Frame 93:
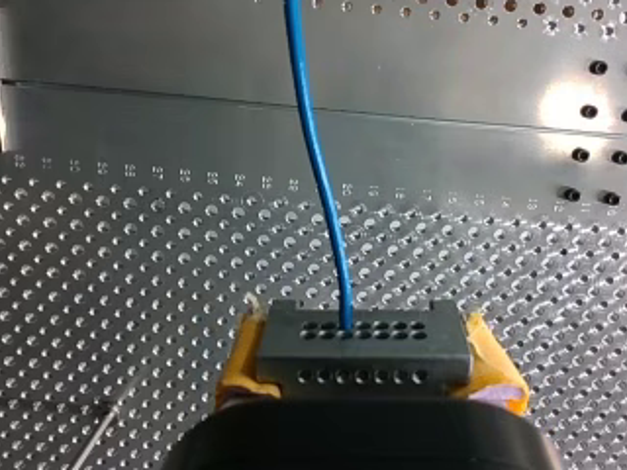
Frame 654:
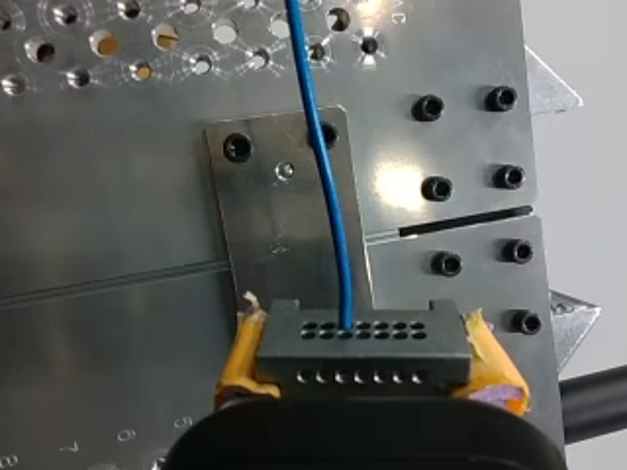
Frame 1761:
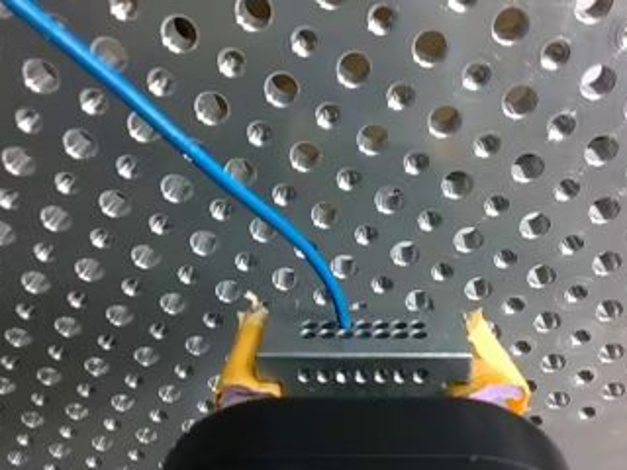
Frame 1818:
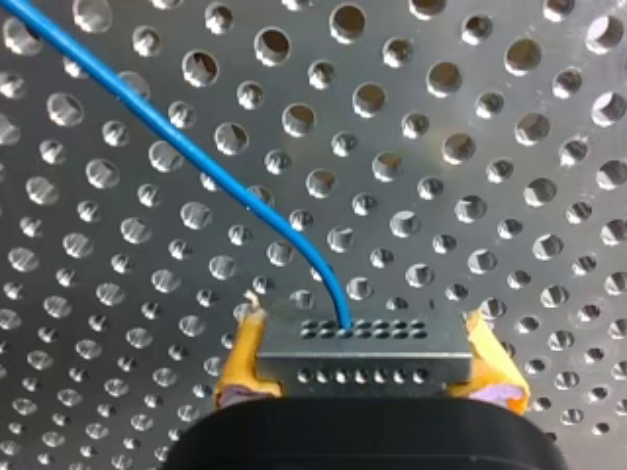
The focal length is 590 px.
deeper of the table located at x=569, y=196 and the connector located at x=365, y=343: The table.
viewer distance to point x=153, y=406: 230 mm.
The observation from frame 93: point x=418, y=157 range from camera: 429 mm.
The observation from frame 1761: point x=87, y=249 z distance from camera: 193 mm.
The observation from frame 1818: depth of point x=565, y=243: 177 mm.
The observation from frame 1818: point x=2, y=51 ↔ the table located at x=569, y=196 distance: 159 mm.
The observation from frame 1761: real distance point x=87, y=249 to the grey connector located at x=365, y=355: 120 mm.
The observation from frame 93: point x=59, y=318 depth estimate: 484 mm.
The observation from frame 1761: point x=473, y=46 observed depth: 149 mm.
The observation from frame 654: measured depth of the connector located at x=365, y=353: 111 mm.
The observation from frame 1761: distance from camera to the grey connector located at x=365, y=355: 106 mm.
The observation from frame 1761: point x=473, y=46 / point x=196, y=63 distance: 71 mm.
